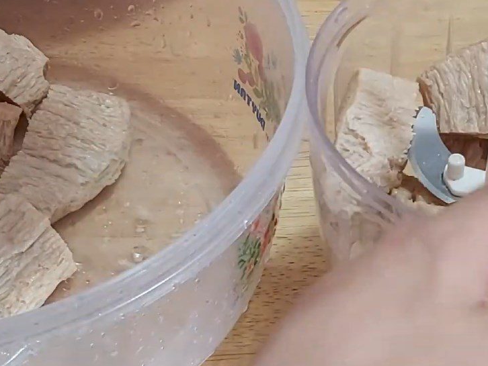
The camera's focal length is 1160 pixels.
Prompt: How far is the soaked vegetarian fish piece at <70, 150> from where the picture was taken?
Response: It's 47.5 cm away.

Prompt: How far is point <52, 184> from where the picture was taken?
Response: It's 46.2 cm away.

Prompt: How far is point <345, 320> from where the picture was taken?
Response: It's 32.6 cm away.

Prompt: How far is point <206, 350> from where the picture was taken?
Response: It's 38.9 cm away.

